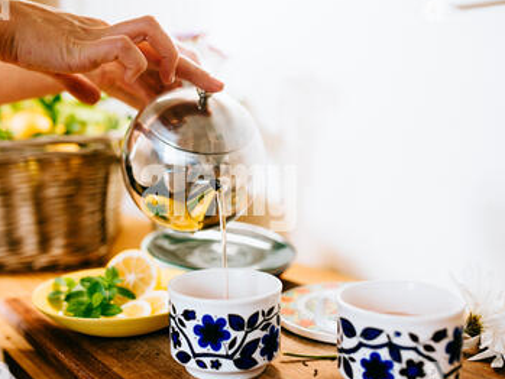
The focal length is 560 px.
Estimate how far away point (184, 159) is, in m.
0.69
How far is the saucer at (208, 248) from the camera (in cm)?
98.4
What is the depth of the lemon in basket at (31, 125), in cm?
110.6
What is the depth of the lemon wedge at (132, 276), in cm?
84.2
